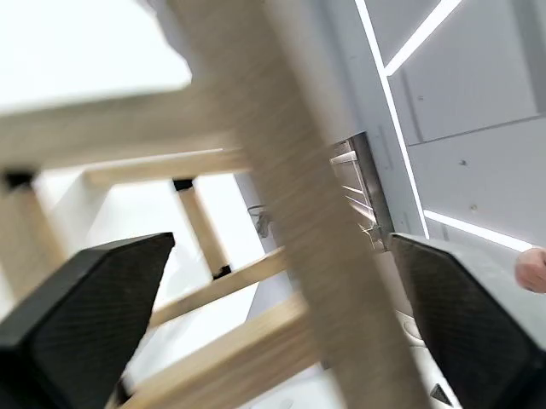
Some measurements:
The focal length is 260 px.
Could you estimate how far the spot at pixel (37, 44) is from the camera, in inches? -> Along the camera's viewing axis, the spot at pixel (37, 44) is 10.8in out.
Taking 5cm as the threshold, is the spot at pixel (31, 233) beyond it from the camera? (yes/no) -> Yes
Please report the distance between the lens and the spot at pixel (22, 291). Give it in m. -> The depth of the spot at pixel (22, 291) is 0.108m.
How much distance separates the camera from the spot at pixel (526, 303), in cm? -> The spot at pixel (526, 303) is at a depth of 4.8cm.
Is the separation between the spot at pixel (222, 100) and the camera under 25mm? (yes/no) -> No
